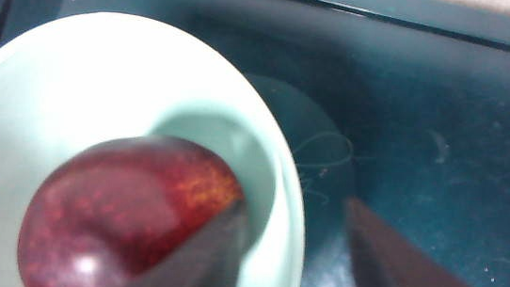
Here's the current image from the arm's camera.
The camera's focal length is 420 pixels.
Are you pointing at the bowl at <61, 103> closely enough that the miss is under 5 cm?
no
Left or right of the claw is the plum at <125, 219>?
left
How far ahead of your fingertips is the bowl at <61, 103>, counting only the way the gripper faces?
approx. 0.032 m
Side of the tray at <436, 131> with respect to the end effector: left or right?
right
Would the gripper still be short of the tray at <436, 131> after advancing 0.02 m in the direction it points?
yes
